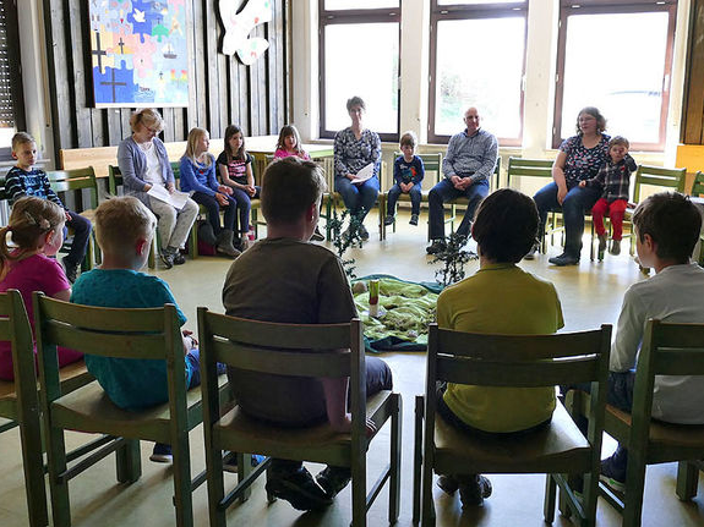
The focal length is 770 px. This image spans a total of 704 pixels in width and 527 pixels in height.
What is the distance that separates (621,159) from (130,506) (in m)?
4.81

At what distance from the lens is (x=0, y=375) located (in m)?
2.49

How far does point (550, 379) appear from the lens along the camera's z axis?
1884mm

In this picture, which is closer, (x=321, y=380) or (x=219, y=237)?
(x=321, y=380)

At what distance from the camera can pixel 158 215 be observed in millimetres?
5997

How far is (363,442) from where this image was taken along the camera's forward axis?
1.99m

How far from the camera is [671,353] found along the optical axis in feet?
6.24

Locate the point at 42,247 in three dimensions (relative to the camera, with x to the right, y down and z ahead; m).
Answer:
(-1.05, -0.05, 2.64)

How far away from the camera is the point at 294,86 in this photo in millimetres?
9451

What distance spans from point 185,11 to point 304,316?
6.35m

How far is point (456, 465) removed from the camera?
198 centimetres

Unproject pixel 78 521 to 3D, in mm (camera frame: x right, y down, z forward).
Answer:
(-846, 802, 2406)

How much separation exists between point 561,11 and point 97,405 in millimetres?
6988

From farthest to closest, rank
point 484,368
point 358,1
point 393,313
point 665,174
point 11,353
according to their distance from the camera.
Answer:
point 358,1
point 665,174
point 393,313
point 11,353
point 484,368

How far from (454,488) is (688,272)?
1.01 meters

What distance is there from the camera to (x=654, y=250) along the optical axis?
89.9 inches

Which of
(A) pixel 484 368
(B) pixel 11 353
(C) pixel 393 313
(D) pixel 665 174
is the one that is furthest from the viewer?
(D) pixel 665 174

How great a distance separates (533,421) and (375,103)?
7419 mm

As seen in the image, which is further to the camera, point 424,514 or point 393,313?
point 393,313

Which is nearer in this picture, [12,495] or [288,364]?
[288,364]

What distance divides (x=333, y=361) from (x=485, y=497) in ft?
3.05

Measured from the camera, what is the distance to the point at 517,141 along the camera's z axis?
8.36m

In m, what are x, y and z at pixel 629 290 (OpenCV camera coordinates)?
(0.82, 0.08, 2.23)
